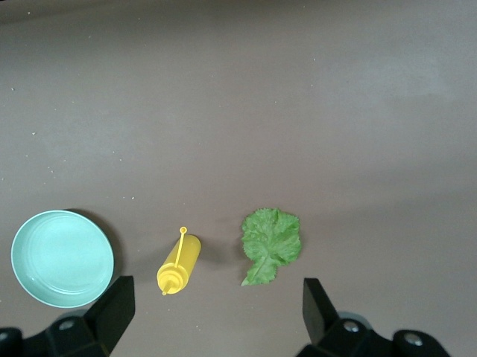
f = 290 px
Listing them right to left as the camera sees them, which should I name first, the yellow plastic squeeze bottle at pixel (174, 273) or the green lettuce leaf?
The green lettuce leaf

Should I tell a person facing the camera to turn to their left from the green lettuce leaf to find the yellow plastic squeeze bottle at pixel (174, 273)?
No

